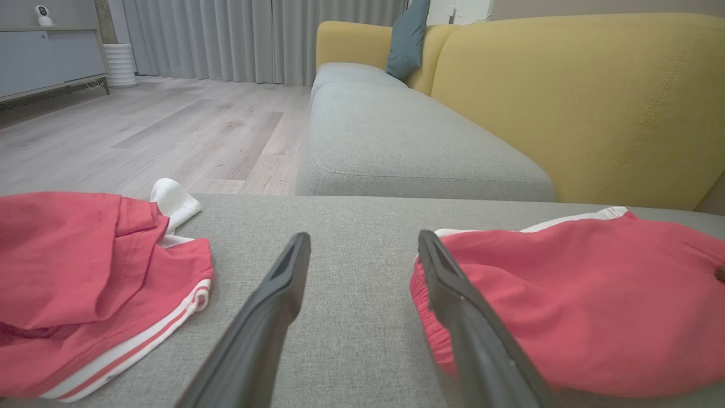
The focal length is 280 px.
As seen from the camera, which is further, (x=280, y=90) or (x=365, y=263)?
(x=280, y=90)

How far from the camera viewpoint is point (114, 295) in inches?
6.92

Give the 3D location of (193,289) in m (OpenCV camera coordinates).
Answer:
(-0.118, 0.052, 0.191)

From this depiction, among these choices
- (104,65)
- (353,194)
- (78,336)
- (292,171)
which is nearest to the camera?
(78,336)

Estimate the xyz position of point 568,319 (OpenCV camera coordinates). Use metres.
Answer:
(0.121, 0.061, 0.158)

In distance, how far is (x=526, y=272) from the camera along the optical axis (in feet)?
0.69

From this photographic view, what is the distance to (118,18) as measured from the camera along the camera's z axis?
8.784 ft

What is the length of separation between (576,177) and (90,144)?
2001 millimetres

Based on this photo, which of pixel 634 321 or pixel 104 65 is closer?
pixel 634 321

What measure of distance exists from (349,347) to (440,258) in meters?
0.12

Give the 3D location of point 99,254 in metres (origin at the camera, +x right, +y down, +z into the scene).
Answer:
(-0.182, 0.026, 0.184)

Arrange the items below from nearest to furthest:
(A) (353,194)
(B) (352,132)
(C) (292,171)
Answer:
(A) (353,194), (B) (352,132), (C) (292,171)

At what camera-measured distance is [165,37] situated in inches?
116.13

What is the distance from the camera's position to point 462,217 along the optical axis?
1.097 feet

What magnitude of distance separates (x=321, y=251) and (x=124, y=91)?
3.17 meters

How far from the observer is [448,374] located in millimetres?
165

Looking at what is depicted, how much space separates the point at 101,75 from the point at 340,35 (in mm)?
1997

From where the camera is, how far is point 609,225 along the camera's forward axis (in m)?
0.26

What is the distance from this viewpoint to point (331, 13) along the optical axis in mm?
3056

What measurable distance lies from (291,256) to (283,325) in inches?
0.91

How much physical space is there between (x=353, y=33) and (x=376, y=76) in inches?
42.53

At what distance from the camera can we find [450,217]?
0.33 meters

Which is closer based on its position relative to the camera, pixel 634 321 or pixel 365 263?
pixel 634 321
